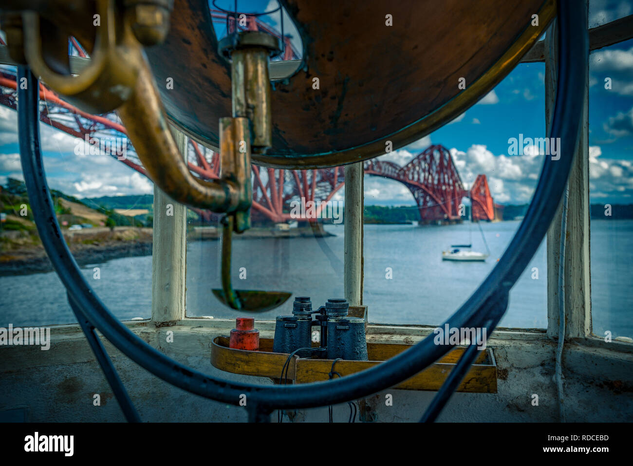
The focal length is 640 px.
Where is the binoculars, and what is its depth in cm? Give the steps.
Position in the image: (331, 330)
Edges: (274, 325), (364, 335)
Size in pixels = sqrt((364 - 274)**2 + (335 - 325)**2) = 91 px
Real size ~ 20.0 cm
Depth = focal length * real size / size in pixels = 640 * 20.0 / 91 = 140.7 cm
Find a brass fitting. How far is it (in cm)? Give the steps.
Position in the image: (252, 80)
Edges: (246, 31), (261, 153)
Size in pixels = sqrt((261 - 246)**2 + (153 - 31)**2) = 123 px
Real size ~ 13.9 cm
Depth = focal length * real size / size in pixels = 640 * 13.9 / 123 = 72.3 cm
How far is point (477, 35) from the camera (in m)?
0.761
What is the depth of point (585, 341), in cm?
168.4
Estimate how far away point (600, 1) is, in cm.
173.2
